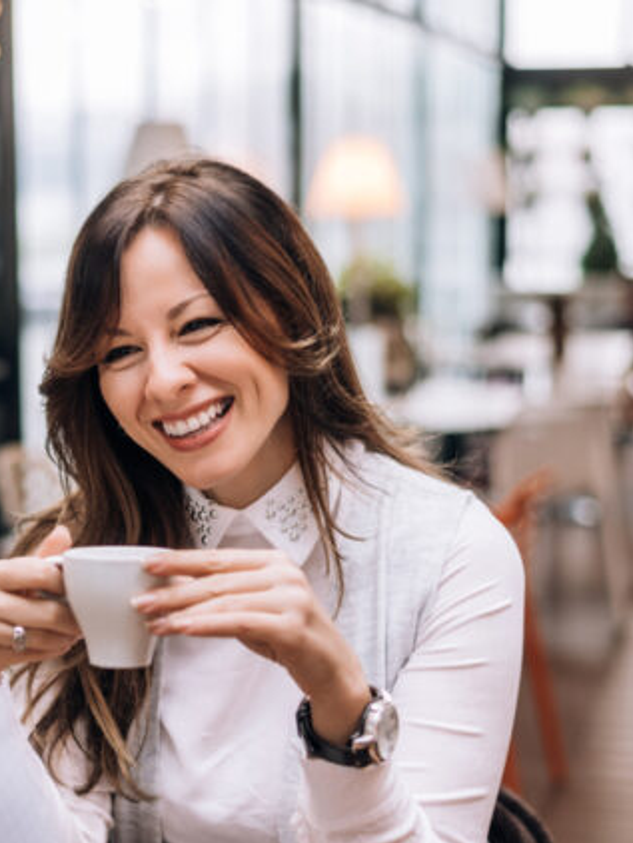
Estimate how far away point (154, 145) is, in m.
4.56
